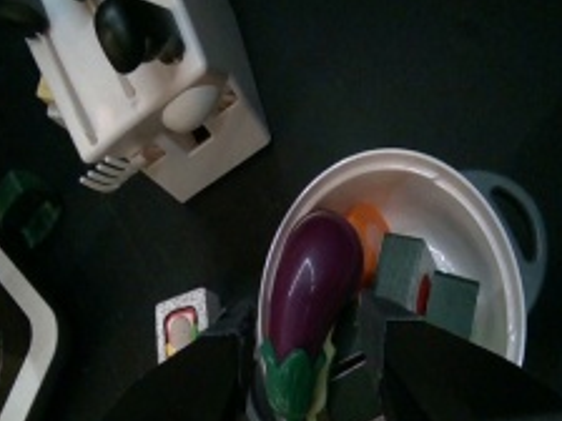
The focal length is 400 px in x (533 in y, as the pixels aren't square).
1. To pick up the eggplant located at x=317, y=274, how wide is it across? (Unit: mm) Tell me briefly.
The eggplant located at x=317, y=274 is approximately 29 mm in width.
